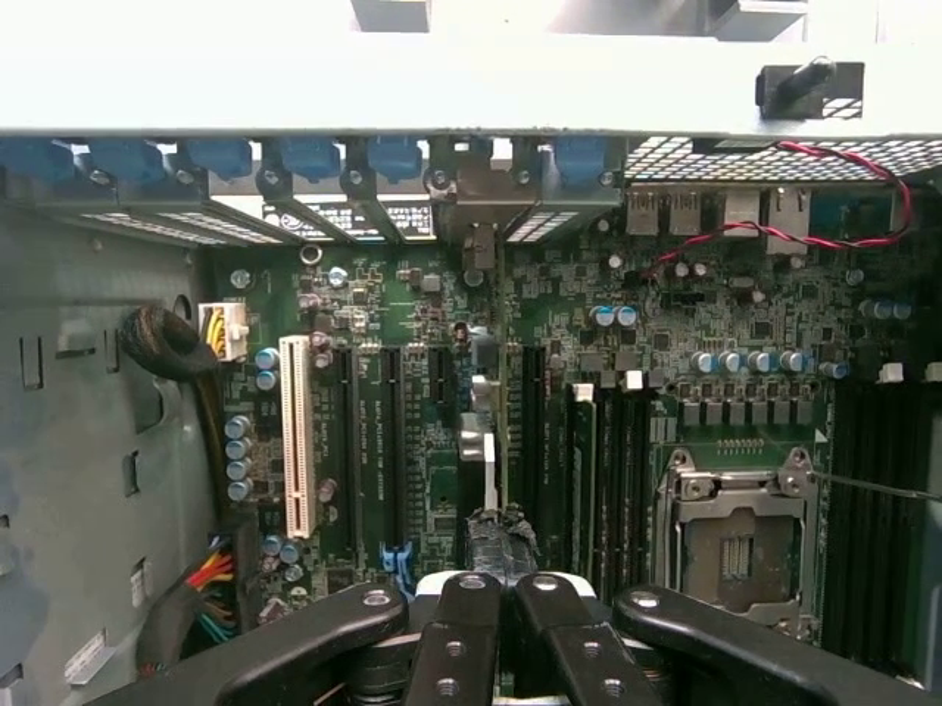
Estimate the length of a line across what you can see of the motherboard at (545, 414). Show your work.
Real size ~ 27.5 cm
Edges: (223, 402), (834, 425)
Size in pixels = sqrt((834 - 223)**2 + (425 - 402)**2) = 611 px
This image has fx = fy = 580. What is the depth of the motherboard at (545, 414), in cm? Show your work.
Distance = focal length * real size / size in pixels = 580 * 27.5 / 611 = 26.1 cm
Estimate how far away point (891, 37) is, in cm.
26.8
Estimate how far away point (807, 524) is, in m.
0.27
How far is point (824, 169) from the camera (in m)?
0.20
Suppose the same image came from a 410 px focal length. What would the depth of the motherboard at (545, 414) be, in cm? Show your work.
Distance = focal length * real size / size in pixels = 410 * 27.5 / 611 = 18.5 cm
